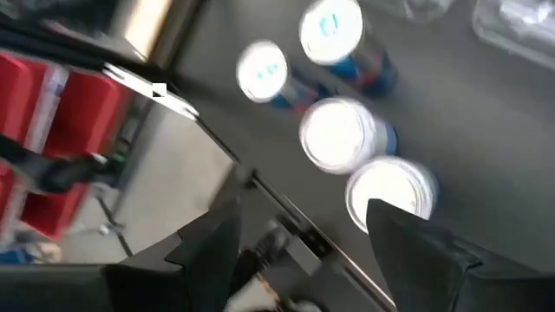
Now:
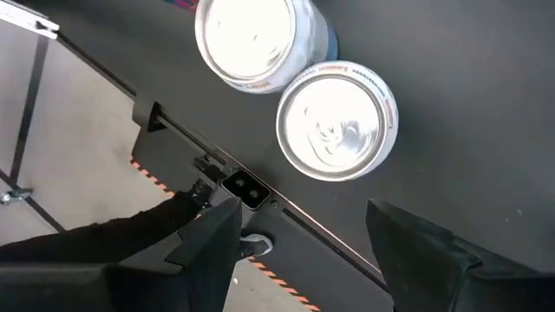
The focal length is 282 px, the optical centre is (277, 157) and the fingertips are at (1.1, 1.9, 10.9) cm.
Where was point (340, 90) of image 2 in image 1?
[390, 178]
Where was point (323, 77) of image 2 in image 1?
[379, 167]
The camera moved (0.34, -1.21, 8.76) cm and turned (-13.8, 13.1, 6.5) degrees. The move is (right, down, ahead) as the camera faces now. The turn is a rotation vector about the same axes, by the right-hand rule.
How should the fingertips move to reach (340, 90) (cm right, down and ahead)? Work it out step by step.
Match in image 1: (390, 178)
Lens distortion: small
Corrected for the turn = (390, 178) rotated by (13.8, -13.1, -6.5) degrees = (319, 101)
Shift in x = 319 − 340 = -21 px
Pixels from centre = 319 − 277 = 42 px
Depth = (focal length × move right − pixels from centre × move ahead) ÷ shift = (282 × 0.34 − 42 × 8.76) ÷ (-21) = (95.88 − 367.92) ÷ (-21) = -272.04 ÷ (-21) = 13.0 cm
Right of the camera = (x − centre x) × depth ÷ focal length = (340 − 277) × 13.0 ÷ 282 = 2.9 cm
Down from the camera = (y − centre y) × depth ÷ focal length = (90 − 157) × 13.0 ÷ 282 = -3.1 cm
From the fingertips = (right, down, depth) − fingertips = (2.9, -3.1, 13.0) − (1.1, 1.9, 10.9) = (1.8, -5.0, 2.1) cm
Between the fingers? no
